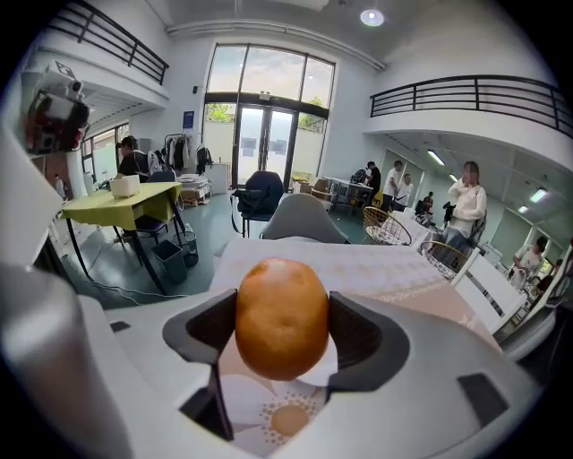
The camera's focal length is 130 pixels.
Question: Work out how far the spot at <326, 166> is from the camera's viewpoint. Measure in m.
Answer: Depth: 3.76 metres.

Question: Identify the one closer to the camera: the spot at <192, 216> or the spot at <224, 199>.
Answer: the spot at <192, 216>

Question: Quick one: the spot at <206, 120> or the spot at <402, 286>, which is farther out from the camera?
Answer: The spot at <206, 120>, I'd say.

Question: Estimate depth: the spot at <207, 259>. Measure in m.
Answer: It's roughly 1.30 metres from the lens.

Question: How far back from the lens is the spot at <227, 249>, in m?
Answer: I'd say 0.31 metres.

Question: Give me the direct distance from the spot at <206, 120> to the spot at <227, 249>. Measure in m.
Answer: About 4.34 metres apart.

